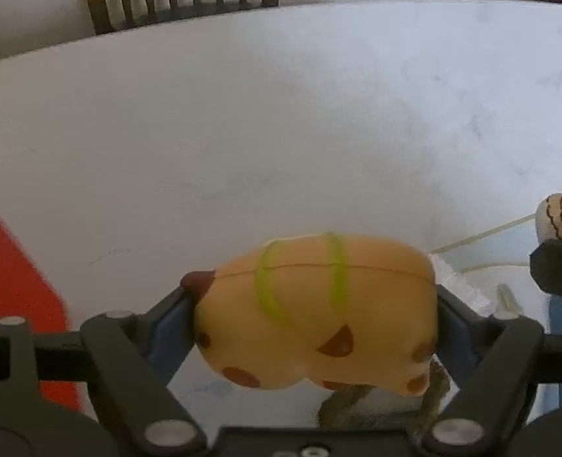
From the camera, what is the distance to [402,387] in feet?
0.41

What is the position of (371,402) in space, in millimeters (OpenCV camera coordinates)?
(51, 102, 270)

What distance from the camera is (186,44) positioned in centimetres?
43.2

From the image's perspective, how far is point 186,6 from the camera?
1.01 m

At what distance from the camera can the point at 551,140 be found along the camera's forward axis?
0.40m

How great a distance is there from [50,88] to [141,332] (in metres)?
0.37

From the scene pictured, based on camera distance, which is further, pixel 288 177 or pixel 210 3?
pixel 210 3

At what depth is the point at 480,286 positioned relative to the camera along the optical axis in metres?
0.32

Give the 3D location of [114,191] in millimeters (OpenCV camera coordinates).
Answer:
(-123, -25, 344)

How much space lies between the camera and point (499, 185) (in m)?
0.36

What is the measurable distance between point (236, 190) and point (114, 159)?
0.10 m

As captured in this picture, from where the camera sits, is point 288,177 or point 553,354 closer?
point 553,354

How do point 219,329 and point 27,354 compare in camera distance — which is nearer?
point 27,354

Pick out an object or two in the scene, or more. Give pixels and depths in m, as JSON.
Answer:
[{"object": "orange squishy toy", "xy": [320, 309], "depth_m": 0.123}, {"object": "white marble table", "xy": [261, 99], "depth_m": 0.399}]

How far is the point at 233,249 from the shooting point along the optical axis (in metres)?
0.33

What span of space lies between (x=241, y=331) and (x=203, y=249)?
0.20m

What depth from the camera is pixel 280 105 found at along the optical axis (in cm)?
39.6

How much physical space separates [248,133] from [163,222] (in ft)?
0.33
